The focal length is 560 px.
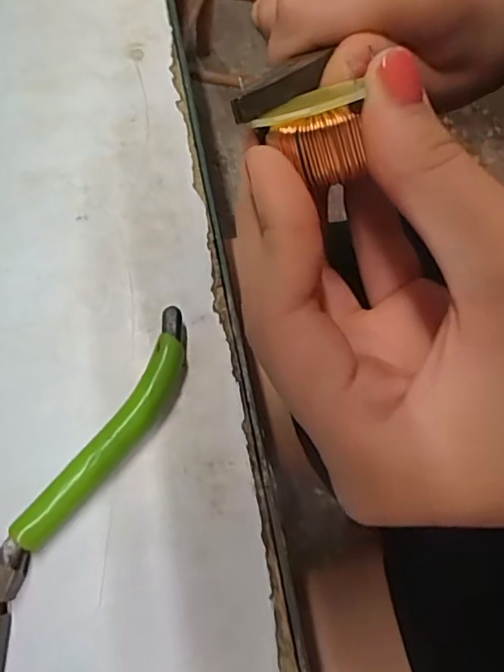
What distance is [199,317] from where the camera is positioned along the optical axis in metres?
0.167

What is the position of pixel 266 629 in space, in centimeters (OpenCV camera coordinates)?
(0.3, 6.6, 13.6)

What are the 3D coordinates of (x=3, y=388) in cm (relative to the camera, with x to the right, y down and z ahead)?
(-6.9, 1.3, 15.7)

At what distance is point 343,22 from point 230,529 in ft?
0.453

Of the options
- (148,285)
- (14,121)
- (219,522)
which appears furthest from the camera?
(14,121)

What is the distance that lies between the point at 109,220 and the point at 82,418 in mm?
66

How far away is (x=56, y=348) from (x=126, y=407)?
0.031 meters

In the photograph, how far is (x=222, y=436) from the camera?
6.01 inches

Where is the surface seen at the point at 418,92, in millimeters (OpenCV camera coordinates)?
(36, -54, 118)

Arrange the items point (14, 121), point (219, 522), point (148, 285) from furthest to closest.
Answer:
1. point (14, 121)
2. point (148, 285)
3. point (219, 522)

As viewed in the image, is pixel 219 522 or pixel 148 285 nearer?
pixel 219 522

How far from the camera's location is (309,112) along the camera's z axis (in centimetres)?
12.0

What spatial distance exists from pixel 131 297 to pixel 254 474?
0.063 metres

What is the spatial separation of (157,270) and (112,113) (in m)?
0.069

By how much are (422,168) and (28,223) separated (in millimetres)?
125

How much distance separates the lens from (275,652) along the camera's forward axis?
0.440 feet

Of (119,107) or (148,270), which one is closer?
(148,270)

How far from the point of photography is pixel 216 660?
0.443ft

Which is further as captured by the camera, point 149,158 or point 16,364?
point 149,158

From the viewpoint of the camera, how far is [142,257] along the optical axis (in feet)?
0.570

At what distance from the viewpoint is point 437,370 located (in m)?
0.113

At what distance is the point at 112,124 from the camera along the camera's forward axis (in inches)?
7.66

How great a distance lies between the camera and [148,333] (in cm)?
16.4
